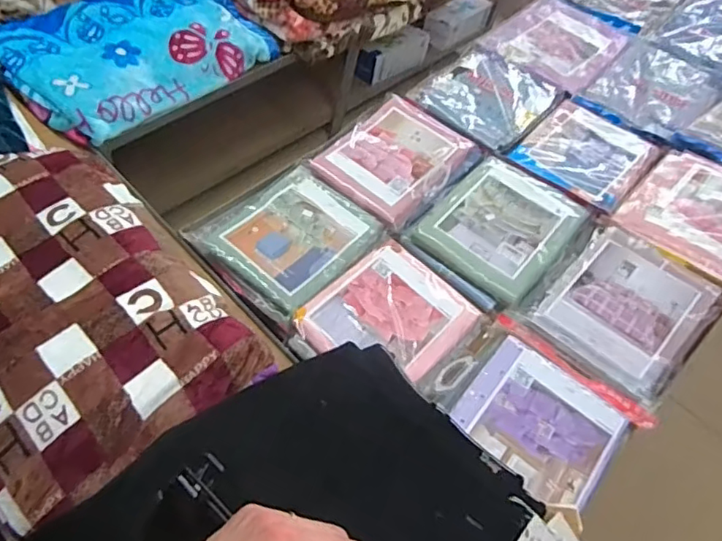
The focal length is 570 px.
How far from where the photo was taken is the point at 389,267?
4.051 feet

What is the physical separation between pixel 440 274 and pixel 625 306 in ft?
1.223

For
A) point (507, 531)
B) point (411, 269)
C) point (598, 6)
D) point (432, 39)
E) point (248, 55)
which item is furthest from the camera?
point (432, 39)

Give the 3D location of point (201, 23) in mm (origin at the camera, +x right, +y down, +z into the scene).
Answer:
(-446, -683, 1519)

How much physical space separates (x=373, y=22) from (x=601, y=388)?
1.225 m

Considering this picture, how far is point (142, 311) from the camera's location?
3.110 feet

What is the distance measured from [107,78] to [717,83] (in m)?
1.717

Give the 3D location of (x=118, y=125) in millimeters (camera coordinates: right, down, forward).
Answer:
(-613, -364, 1347)

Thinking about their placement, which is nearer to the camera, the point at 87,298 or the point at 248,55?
the point at 87,298

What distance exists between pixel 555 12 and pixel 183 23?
115.8 centimetres

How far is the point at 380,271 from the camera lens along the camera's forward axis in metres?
1.228

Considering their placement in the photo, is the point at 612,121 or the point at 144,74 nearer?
the point at 144,74

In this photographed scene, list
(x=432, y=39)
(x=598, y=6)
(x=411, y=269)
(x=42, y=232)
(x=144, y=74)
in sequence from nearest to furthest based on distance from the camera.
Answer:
(x=42, y=232) < (x=411, y=269) < (x=144, y=74) < (x=598, y=6) < (x=432, y=39)

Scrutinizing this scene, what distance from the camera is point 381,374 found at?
103.8 centimetres

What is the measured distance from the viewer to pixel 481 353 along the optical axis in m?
1.202

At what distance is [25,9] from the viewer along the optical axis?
142.5cm

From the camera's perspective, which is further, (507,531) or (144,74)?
(144,74)

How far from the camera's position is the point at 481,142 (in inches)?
60.35

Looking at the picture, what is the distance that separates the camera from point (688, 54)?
1.921 metres

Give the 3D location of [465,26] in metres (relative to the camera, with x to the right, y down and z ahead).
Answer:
(0.397, -0.988, 2.420)

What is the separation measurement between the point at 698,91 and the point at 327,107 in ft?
3.507

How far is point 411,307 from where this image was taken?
1.195 m

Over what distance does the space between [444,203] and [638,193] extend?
1.638ft
